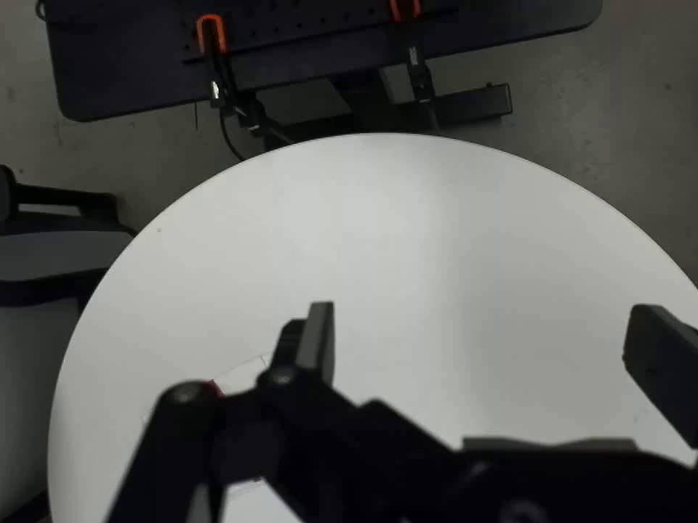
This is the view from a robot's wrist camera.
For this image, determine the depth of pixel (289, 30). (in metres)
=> 0.683 metres
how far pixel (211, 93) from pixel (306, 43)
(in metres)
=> 0.139 metres
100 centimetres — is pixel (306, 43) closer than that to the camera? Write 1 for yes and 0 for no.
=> 1
